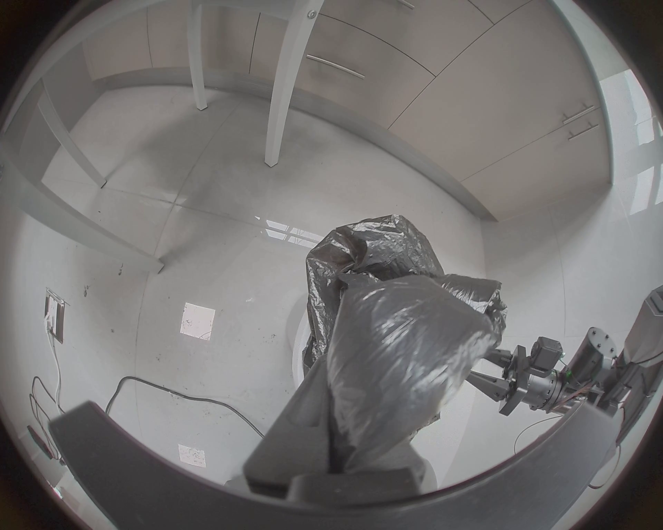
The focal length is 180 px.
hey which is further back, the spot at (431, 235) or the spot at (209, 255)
the spot at (431, 235)

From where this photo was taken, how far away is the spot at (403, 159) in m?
0.629m

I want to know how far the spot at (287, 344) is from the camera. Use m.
0.366m

